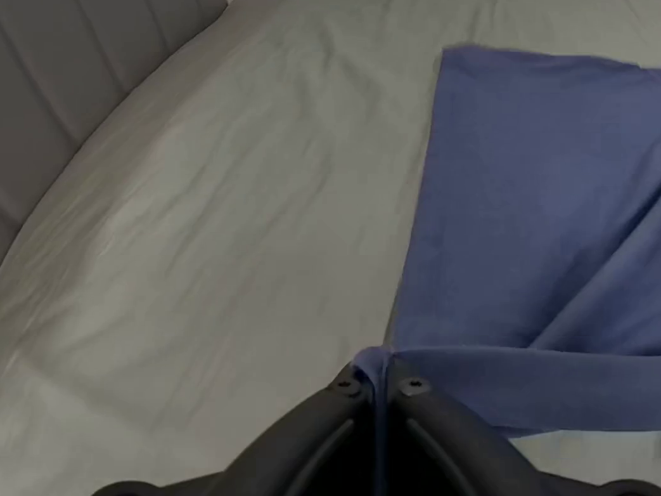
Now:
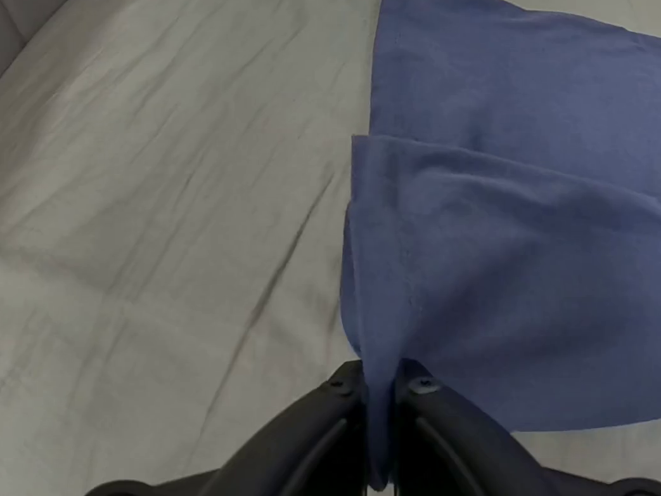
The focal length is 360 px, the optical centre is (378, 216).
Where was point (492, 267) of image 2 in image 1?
hidden
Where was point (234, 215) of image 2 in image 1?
[257, 389]
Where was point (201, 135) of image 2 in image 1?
[230, 298]
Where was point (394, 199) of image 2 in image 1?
hidden
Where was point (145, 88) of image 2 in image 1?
[181, 233]
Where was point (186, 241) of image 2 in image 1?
[214, 407]
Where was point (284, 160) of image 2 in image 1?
[304, 337]
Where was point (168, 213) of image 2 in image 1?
[199, 376]
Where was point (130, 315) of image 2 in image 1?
[164, 462]
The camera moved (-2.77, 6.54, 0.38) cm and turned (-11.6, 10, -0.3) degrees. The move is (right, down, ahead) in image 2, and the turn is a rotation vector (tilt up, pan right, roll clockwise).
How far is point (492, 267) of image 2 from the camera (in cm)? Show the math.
Match in image 1: hidden, so can't triangulate
Depth ≈ 17.2 cm
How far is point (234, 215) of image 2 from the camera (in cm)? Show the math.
Match in image 1: (257, 389)
Lens distortion: too large to triangulate
Depth ≈ 19.3 cm
